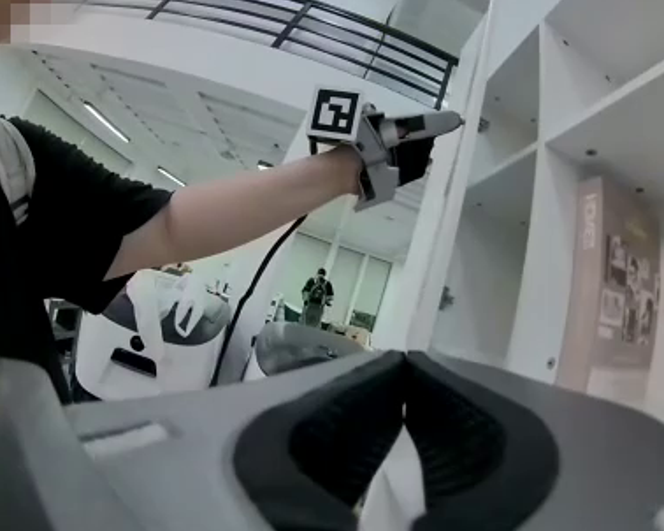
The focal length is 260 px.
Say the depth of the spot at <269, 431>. approx. 62mm
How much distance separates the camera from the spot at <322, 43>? approx. 2001mm
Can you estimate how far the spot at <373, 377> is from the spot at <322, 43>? approx. 2827mm
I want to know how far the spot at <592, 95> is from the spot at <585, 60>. approx. 107mm
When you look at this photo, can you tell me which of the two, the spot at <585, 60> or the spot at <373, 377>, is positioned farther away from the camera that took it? the spot at <585, 60>
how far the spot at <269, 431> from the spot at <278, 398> approx. 16mm
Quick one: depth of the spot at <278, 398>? approx. 78mm
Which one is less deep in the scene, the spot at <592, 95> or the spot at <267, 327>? the spot at <592, 95>
